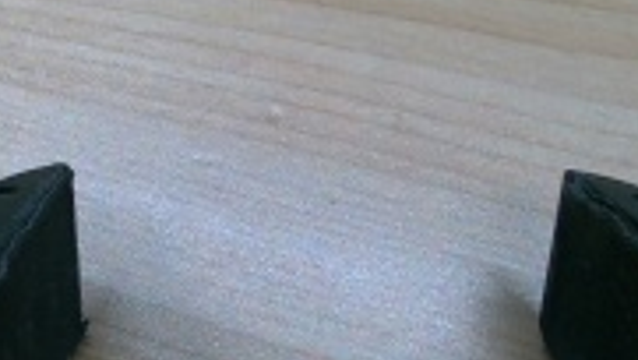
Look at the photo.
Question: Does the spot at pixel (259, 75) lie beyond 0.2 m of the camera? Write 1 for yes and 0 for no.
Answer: 0

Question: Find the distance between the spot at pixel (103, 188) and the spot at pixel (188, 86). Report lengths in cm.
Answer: They're about 2.3 cm apart.

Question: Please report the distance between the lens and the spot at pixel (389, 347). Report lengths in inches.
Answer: About 4.1 in.

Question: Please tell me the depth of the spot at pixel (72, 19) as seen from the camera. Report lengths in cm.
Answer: 12.9 cm, roughly.

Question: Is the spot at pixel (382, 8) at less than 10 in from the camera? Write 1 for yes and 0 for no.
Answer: 1

